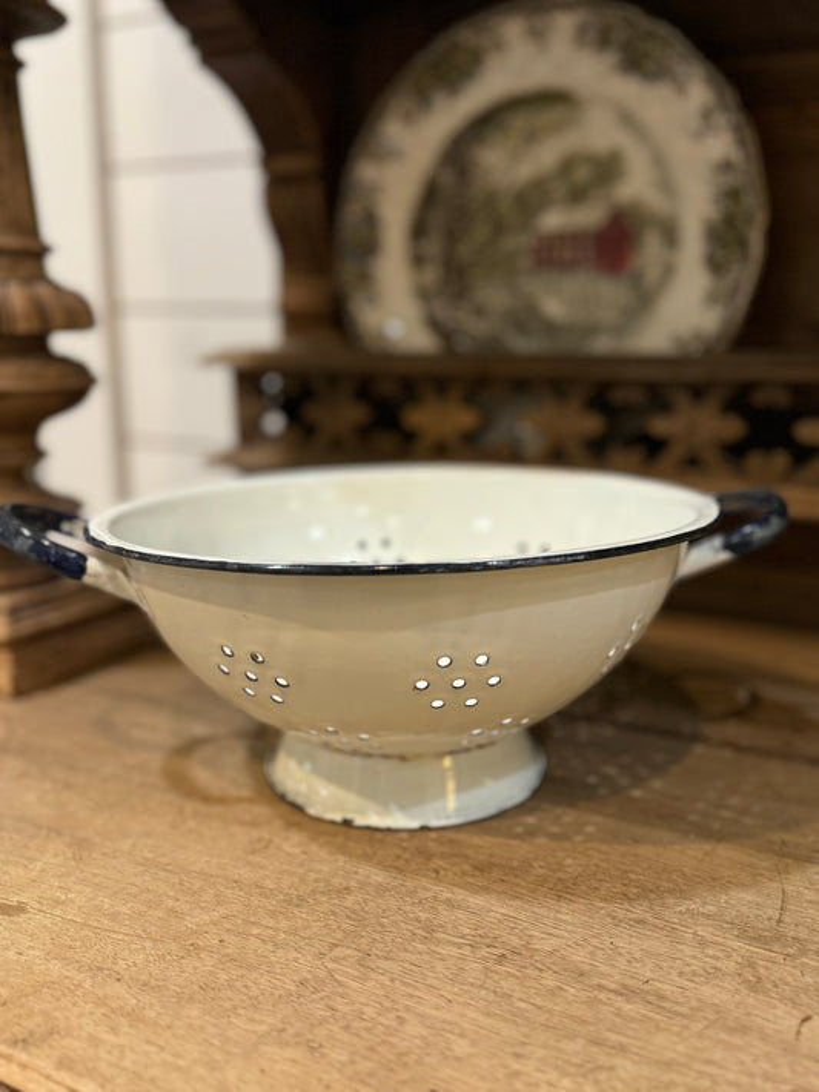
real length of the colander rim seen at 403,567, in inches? 9.7in.
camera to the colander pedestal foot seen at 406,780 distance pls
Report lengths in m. 0.677m.
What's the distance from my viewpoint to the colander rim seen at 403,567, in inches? 23.2in.
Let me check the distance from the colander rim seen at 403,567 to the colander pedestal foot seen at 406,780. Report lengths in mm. 127mm.
